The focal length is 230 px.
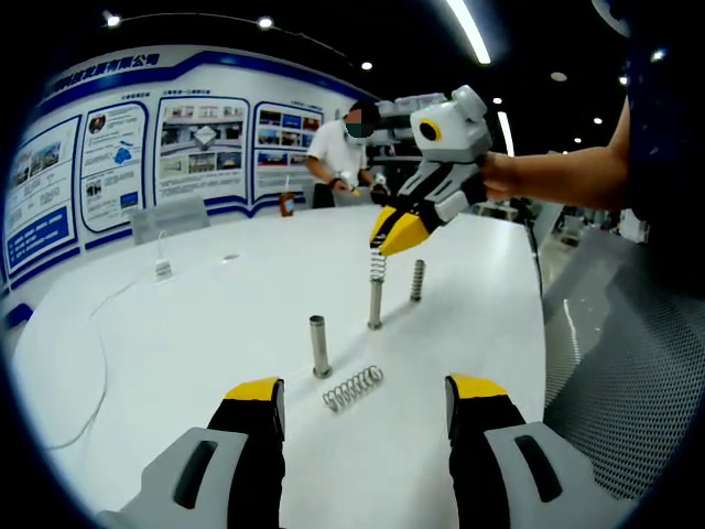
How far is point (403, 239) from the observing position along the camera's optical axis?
213mm

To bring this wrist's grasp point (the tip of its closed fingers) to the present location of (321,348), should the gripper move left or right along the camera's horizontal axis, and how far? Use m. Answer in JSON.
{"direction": "left", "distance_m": 0.034}

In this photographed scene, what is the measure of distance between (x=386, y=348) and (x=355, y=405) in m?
0.078

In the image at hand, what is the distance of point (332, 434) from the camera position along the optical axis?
0.134 meters

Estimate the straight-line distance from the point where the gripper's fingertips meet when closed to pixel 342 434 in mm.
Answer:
62

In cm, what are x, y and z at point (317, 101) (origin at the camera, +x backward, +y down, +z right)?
(-232.0, -210.3, -52.3)

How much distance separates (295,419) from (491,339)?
22.3 cm

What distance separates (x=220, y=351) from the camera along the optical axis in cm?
20.4

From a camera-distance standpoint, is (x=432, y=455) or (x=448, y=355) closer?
(x=432, y=455)

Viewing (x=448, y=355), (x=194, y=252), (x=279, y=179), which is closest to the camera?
(x=448, y=355)

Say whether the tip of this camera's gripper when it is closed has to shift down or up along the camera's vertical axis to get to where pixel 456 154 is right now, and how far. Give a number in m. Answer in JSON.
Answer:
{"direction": "up", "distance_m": 0.177}

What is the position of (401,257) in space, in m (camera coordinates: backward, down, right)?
(-0.510, -0.030, 0.092)

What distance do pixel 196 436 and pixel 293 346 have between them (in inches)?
7.19

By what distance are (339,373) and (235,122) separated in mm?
2455

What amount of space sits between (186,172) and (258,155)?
0.789 m

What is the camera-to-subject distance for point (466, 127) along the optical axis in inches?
6.99

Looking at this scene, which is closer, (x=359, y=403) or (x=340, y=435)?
(x=340, y=435)

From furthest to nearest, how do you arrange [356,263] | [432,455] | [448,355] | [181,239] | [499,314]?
[181,239] → [356,263] → [499,314] → [448,355] → [432,455]

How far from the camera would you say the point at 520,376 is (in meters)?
0.174

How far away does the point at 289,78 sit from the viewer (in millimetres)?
1883

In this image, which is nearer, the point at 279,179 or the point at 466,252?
the point at 466,252

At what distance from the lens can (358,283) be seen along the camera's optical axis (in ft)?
1.237

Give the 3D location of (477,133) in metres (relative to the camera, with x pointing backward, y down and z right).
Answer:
(-0.181, -0.136, 0.117)

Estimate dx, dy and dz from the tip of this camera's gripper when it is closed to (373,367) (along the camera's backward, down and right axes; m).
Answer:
(-0.086, 0.030, 0.009)

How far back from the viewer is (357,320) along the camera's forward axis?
0.277 metres

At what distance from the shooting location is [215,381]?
164 mm

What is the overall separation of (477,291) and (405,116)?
104.42 inches
